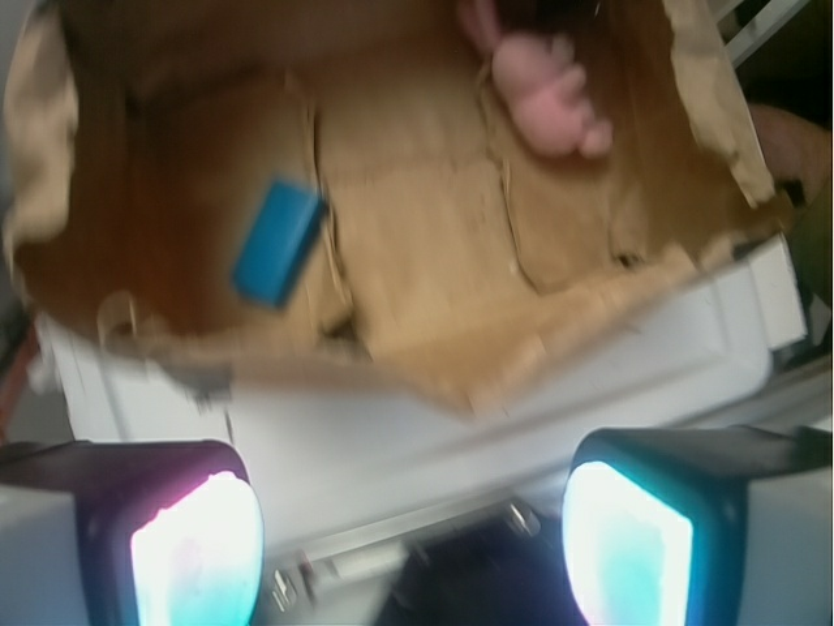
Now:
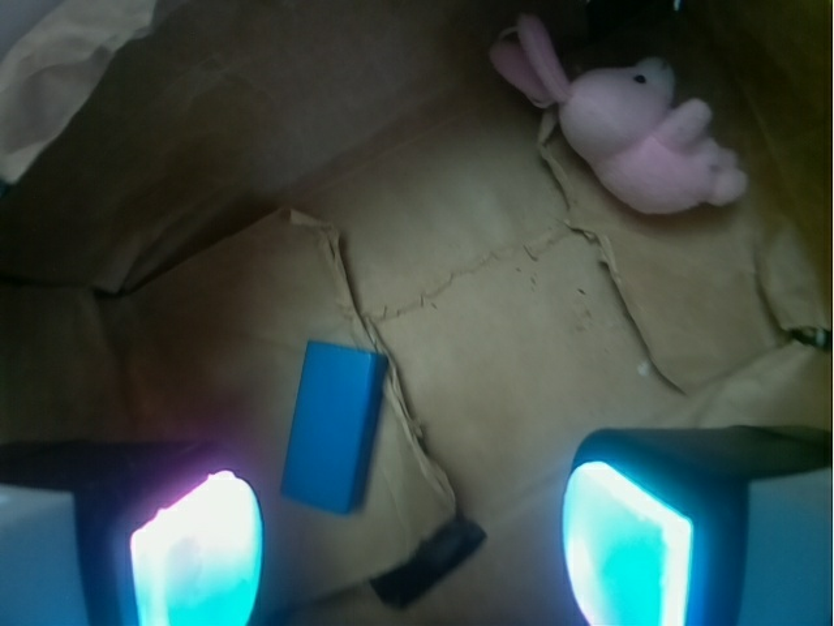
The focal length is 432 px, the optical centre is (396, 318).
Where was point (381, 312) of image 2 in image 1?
[333, 176]
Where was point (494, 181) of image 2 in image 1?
[440, 103]
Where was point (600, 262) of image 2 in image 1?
[500, 183]
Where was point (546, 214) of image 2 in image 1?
[471, 137]
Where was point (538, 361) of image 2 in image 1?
[438, 241]
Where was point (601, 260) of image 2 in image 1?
[501, 181]
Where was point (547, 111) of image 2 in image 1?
[487, 60]
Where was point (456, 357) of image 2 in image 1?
[379, 223]
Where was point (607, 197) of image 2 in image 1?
[516, 136]
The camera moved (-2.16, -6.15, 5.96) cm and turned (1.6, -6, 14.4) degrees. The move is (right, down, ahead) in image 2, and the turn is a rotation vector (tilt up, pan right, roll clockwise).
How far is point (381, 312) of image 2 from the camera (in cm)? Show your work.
Match in image 1: (333, 176)
Lens distortion: small
Without the rotation = (333, 176) rotated by (-1.6, 6, -14.4) degrees = (348, 205)
Shift in y = 205 - 312 = -107 px
Pixels from centre = 205 - 318 = -113 px
Depth = (focal length * move down - pixels from centre * move ahead) / shift = (432 * (-6.15) - (-113) * 5.96) / (-107) = (-2656.8 - (-673.48)) / (-107) = -1983.32 / (-107) = 18.5 cm
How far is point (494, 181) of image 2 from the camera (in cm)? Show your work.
Match in image 1: (440, 103)
Lens distortion: small
Without the rotation = (440, 103) rotated by (-1.6, 6, -14.4) degrees = (431, 106)
Shift in y = 106 - 181 = -75 px
Pixels from centre = 106 - 318 = -212 px
Depth = (focal length * move down - pixels from centre * move ahead) / shift = (432 * (-6.15) - (-212) * 5.96) / (-75) = (-2656.8 - (-1263.52)) / (-75) = -1393.28 / (-75) = 18.6 cm
